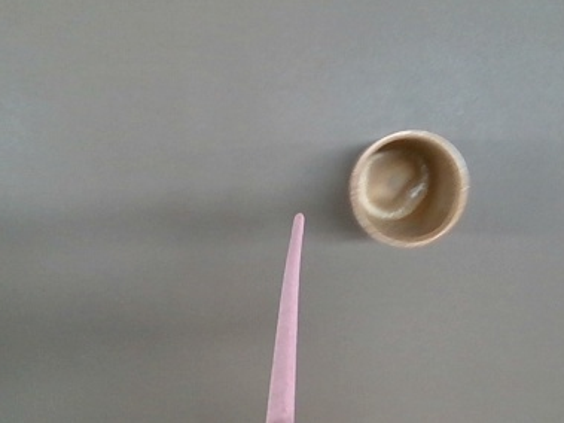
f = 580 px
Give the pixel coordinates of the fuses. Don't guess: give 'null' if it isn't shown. null
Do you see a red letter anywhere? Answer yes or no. No
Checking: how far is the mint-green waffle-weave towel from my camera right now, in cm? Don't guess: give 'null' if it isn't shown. null
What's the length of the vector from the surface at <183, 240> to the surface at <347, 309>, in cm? 16.8 centimeters
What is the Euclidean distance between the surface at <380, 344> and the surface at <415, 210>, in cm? 13.5 centimeters
